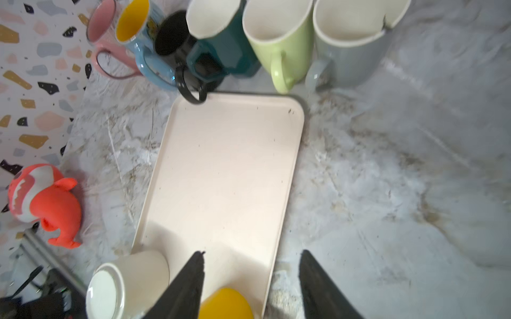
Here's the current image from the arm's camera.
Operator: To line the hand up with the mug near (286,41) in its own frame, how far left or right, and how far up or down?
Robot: 4.1 centimeters to the right; 10.5 centimeters up.
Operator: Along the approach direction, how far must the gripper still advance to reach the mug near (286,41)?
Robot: Approximately 16.3 centimeters.
